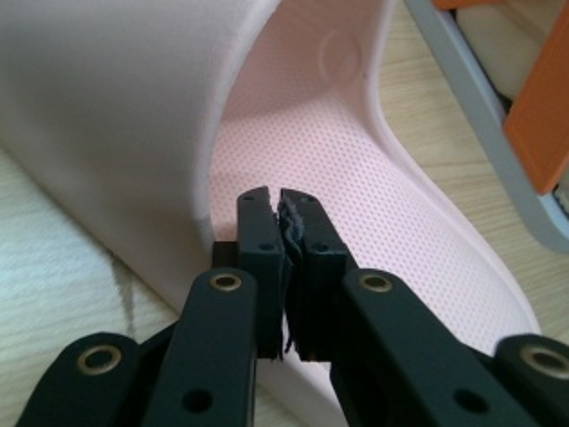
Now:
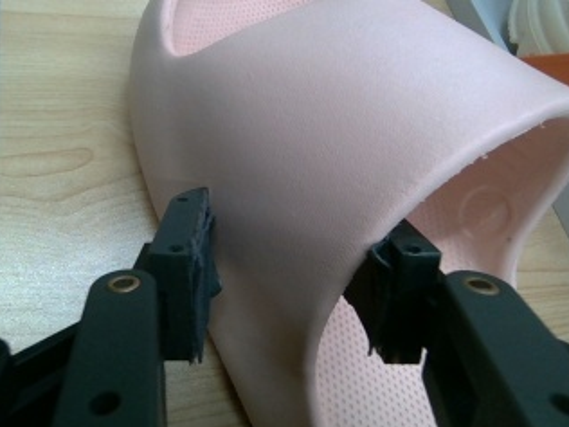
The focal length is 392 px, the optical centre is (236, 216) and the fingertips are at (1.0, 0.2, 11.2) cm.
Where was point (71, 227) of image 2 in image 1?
out of view
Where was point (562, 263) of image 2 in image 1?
[466, 157]
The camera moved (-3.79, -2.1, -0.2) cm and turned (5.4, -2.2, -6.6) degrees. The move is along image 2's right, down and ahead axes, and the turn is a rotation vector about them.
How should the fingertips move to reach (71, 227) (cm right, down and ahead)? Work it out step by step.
Same point in image 1: out of view, so can't triangulate
Depth by eye: about 12.4 cm
Right of the camera = (x - centre x) * depth / focal length = (71 - 236) * 12.4 / 392 = -5.2 cm
Down from the camera = (y - centre y) * depth / focal length = (227 - 216) * 12.4 / 392 = 0.3 cm
From the fingertips = (right, down, depth) - fingertips = (-5.2, 0.3, 12.4) - (1.0, 0.2, 11.2) = (-6.2, 0.1, 1.2) cm
Between the fingers? no
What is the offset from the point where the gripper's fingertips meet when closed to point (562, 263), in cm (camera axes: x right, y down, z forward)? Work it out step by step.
Same point in image 1: (466, 157)
Lens distortion: small
Without the rotation = (466, 157) rotated by (-5.4, 2.2, 6.6) degrees = (488, 221)
Disparity in x = 488 - 562 = -74 px
Pixels from centre = 488 - 236 = 252 px
Depth = (focal length * move right - pixels from centre * move ahead) / disparity = (392 * (-3.79) - 252 * (-0.2)) / (-74) = (-1485.68 - (-50.4)) / (-74) = -1435.28 / (-74) = 19.4 cm
Right of the camera: about 16.3 cm
Down from the camera: about 2.4 cm
From the fingertips = (right, down, depth) - fingertips = (16.3, 2.4, 19.4) - (1.0, 0.2, 11.2) = (15.3, 2.2, 8.2) cm
Between the fingers? no
